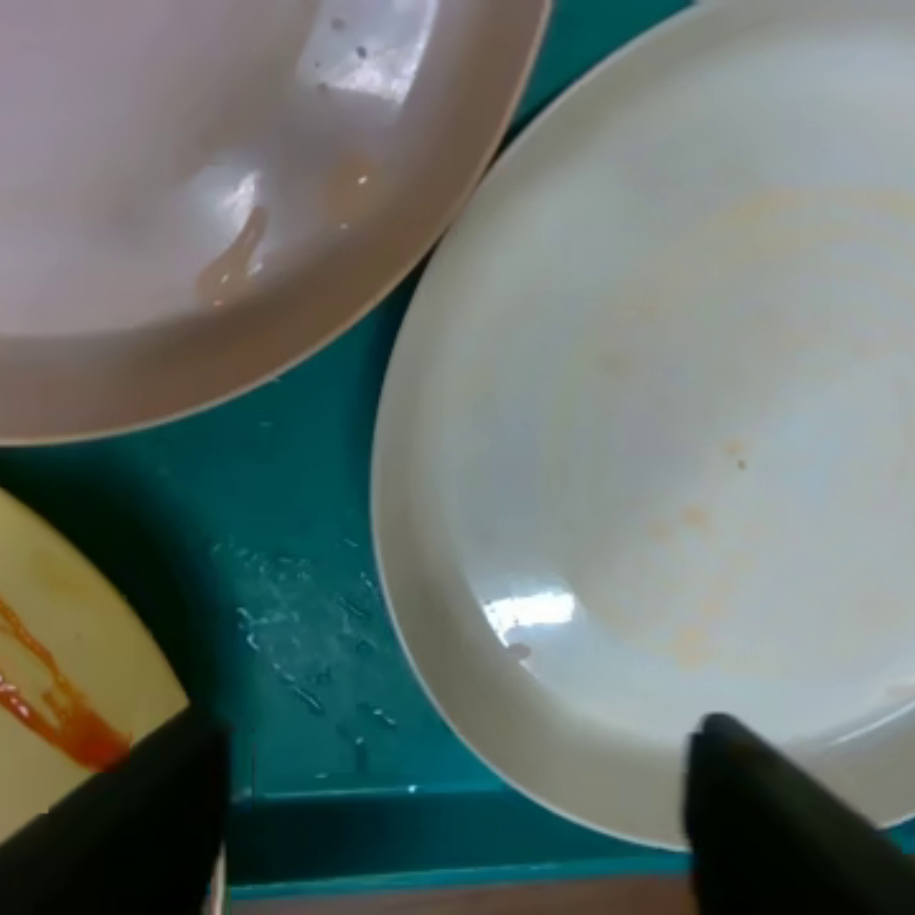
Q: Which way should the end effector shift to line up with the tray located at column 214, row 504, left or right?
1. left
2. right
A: 1
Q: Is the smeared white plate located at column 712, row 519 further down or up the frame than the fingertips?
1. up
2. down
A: 1
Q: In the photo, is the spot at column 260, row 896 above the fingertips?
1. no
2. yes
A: 1
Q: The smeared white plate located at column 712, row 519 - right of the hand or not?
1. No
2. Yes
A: 2
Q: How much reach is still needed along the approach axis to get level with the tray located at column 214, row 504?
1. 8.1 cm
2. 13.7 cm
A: 1
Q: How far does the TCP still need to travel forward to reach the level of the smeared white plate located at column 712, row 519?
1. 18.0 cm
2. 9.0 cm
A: 2
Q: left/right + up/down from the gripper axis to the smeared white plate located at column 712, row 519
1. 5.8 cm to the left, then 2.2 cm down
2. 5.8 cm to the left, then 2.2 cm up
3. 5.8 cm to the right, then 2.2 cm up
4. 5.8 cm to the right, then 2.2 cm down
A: 4
